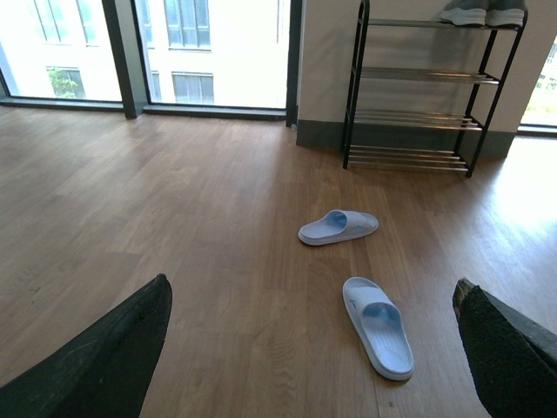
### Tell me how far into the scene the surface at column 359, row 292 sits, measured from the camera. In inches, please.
28.5 in

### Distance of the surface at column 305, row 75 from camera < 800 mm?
no

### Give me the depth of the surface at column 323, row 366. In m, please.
0.639 m

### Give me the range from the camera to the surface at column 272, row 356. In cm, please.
65.2 cm

